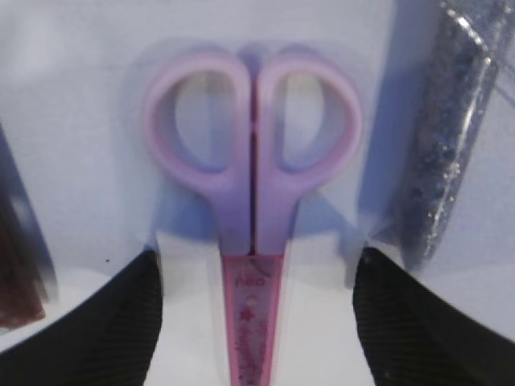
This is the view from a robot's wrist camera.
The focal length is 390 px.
If the photo is rotated 90 degrees clockwise, which ends up farther left: the glittery tube located at (475, 34) or the pink scissors located at (253, 220)?
a: the pink scissors
b: the glittery tube

a

Seen from in front of a backlit sign showing this photo, does the glittery tube located at (475, 34) appear to the left or right of the pink scissors located at (253, 220)?
a: left
b: right

b

If the pink scissors located at (253, 220) slides left in the image, does the sideways gap between it and the glittery tube located at (475, 34) get smaller?
a: no
b: yes

a

